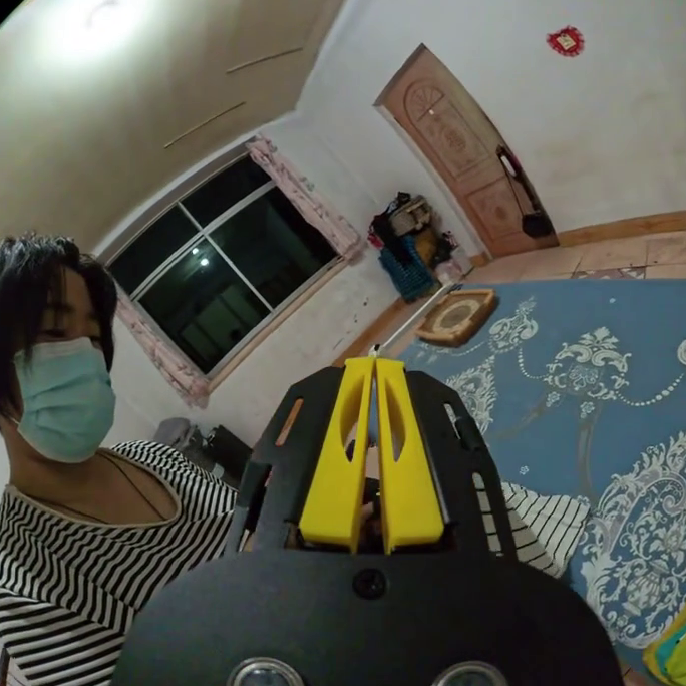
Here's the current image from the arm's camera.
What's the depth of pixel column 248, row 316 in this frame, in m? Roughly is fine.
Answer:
Roughly 4.6 m.
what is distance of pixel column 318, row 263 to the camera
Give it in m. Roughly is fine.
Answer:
That's 4.8 m.
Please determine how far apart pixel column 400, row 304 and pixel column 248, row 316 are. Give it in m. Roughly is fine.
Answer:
Roughly 2.6 m.
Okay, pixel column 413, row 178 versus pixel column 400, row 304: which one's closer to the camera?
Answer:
I'd say pixel column 413, row 178.
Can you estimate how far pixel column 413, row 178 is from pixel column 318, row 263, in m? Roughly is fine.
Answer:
Roughly 2.1 m.
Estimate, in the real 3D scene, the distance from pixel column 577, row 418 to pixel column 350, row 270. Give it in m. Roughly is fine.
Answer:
Roughly 4.3 m.
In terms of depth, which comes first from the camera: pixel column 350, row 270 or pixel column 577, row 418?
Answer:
Pixel column 577, row 418, I think.
